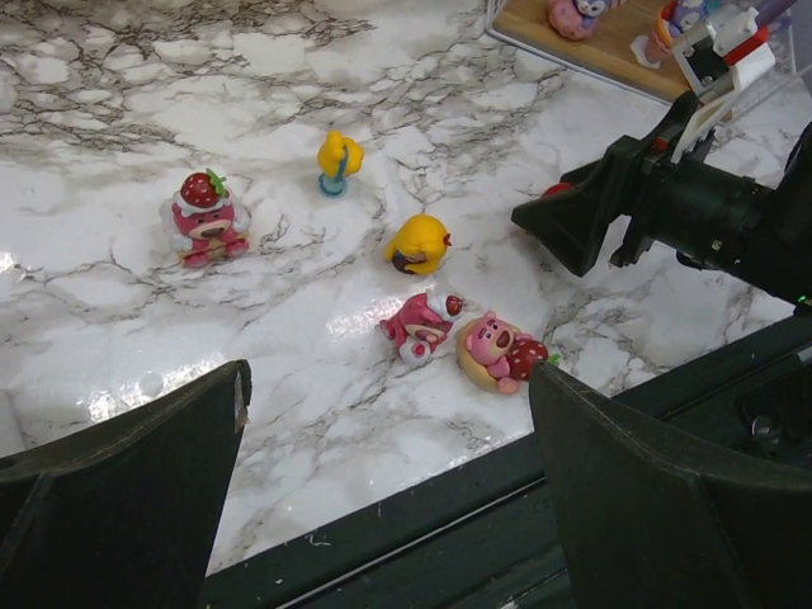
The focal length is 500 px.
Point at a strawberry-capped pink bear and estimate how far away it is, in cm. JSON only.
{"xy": [207, 225], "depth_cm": 30.8}
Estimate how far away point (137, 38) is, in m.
0.372
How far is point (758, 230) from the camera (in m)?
0.289
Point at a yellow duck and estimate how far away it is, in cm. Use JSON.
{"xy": [415, 253], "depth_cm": 34.6}
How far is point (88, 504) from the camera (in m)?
0.076
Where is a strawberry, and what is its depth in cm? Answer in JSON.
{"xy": [201, 190], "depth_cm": 28.7}
